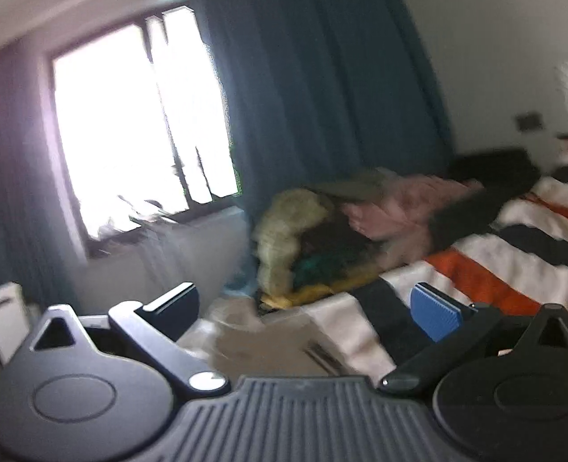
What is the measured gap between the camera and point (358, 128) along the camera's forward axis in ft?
5.978

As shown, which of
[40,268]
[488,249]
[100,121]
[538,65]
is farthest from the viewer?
[100,121]

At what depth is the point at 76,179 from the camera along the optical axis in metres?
1.836

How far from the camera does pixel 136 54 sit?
1.825m

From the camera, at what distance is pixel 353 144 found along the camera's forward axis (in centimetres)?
182.4

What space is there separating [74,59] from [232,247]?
1739 millimetres

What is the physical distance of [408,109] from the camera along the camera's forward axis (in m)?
1.857

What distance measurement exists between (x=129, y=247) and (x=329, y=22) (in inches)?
71.26

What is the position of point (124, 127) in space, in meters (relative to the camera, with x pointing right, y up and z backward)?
(-1.019, 0.632, -1.865)

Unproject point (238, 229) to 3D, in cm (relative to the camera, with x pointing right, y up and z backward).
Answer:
(-25.1, 0.5, -183.0)

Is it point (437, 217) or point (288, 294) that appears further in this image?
point (288, 294)

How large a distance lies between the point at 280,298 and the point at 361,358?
877 millimetres

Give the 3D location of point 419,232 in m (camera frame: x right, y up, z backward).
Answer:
(0.544, -0.009, -1.265)

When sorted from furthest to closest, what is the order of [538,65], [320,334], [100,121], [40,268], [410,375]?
[100,121] → [40,268] → [538,65] → [320,334] → [410,375]

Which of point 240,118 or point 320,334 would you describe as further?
point 240,118

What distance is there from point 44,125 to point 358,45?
2.046 meters

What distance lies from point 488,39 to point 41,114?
2.669 meters

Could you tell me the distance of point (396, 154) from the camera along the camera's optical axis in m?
1.877

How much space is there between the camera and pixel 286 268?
141.8 centimetres

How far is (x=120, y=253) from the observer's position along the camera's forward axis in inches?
70.20

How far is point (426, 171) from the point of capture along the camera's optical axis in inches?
75.43

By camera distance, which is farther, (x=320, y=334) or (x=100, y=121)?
(x=100, y=121)

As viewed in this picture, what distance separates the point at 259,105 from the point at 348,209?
0.760m
